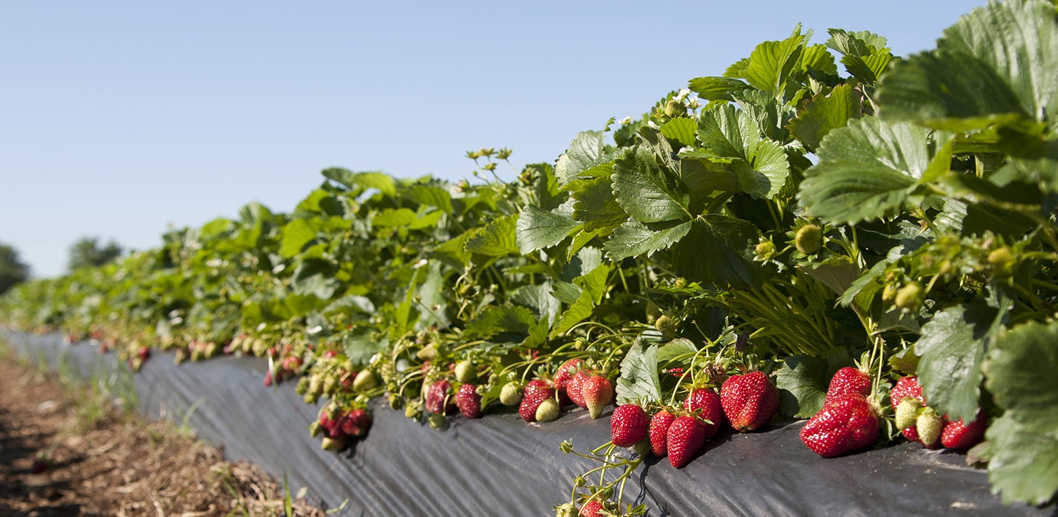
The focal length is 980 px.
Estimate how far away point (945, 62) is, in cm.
47.2
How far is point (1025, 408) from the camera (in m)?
0.435
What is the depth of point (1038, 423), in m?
0.433
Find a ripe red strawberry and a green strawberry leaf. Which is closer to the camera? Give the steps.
Ripe red strawberry: at (841, 426), depth ≈ 55.4 cm
Green strawberry leaf: at (947, 93), depth ≈ 46.8 cm
Compare the depths: 46.8 < 55.4
Answer: green strawberry leaf
